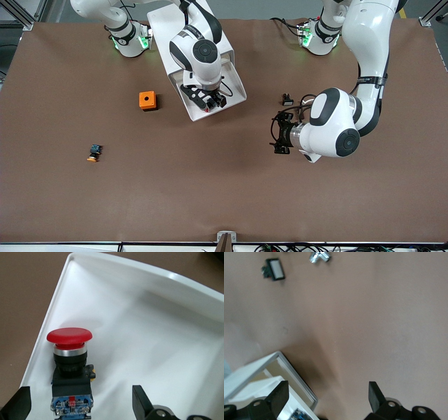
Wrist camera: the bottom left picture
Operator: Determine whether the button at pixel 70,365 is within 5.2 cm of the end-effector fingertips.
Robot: Yes
